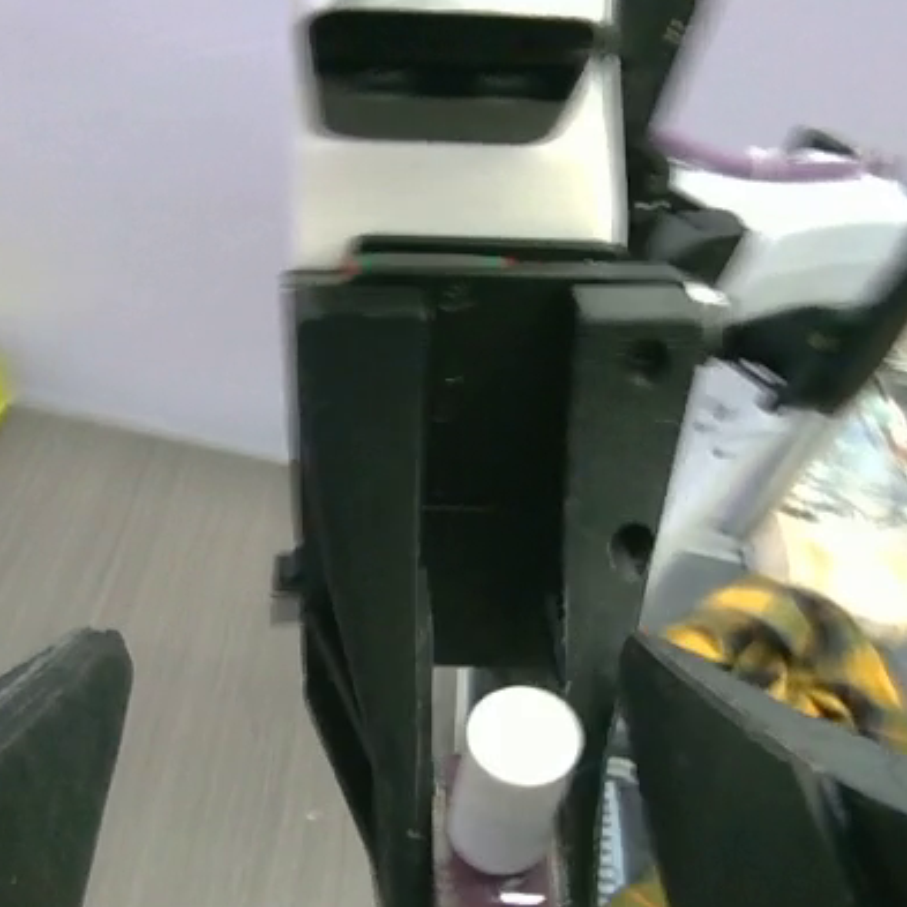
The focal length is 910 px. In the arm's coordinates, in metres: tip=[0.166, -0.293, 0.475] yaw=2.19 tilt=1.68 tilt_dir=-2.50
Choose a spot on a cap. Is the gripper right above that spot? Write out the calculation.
Cap: pixel (522, 774)
Going straight down, the gripper lands at: (362, 685)
Error right in the image ≈ 0.020 m
Error up in the image ≈ -0.027 m
Image right, in the arm's axes = (cos(yaw), sin(yaw)) = (cos(2.19), sin(2.19)) = (-0.580, 0.814)
Image up, in the arm's axes = (-sin(yaw), cos(yaw)) = (-0.814, -0.580)
Move = error right · image right + error up · image up = 0.020 · (-0.580, 0.814) + (-0.027) · (-0.814, -0.580) = (0.010, 0.032) m
Target = tip + move = (0.166, -0.293) + (0.010, 0.032) = (0.176, -0.261) m
Distance to move = √(0.010² + 0.032²) = 0.034 m
Lined up (within 0.02 m)? 0.034 ≥ 0.02, so no
